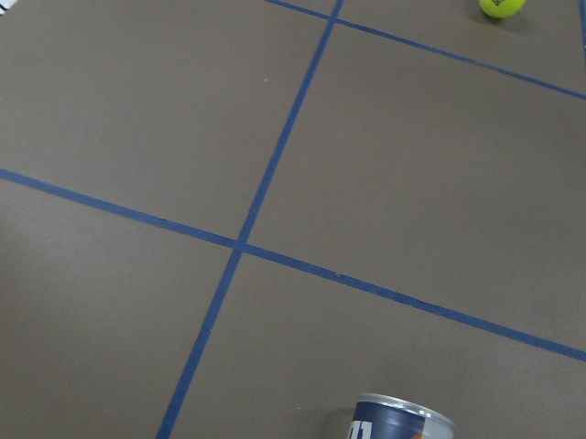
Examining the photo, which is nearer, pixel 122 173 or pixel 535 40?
pixel 122 173

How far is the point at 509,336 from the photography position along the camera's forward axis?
1.380 ft

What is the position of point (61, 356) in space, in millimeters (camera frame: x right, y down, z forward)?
(-195, 114, 358)

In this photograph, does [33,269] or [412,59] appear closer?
[33,269]

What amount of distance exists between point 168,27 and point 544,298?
563mm

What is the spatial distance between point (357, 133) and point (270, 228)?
0.17 m

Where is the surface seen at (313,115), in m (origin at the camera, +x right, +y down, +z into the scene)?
(0.025, -0.131, 0.527)

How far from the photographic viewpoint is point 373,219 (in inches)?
18.36

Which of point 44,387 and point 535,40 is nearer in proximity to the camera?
point 44,387

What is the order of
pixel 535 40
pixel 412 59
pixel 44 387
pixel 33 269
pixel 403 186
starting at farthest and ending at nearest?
pixel 535 40 → pixel 412 59 → pixel 403 186 → pixel 33 269 → pixel 44 387

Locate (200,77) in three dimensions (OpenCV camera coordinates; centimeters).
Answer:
(-11.7, -18.1, 53.4)

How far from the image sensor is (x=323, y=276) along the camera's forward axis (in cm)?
42.6

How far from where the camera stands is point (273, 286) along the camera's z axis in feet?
1.36

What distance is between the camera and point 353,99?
0.55 metres

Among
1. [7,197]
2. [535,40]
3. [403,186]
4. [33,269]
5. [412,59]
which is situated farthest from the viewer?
[535,40]

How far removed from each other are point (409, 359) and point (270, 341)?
0.430ft

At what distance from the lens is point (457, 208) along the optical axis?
1.599ft

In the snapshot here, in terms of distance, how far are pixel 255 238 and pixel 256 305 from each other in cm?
7.0

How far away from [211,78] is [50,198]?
0.779 ft

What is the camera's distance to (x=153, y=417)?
1.134 feet

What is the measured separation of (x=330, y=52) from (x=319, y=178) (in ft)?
0.71

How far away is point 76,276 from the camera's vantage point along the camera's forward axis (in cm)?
39.3

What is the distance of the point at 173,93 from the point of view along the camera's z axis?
0.52 metres
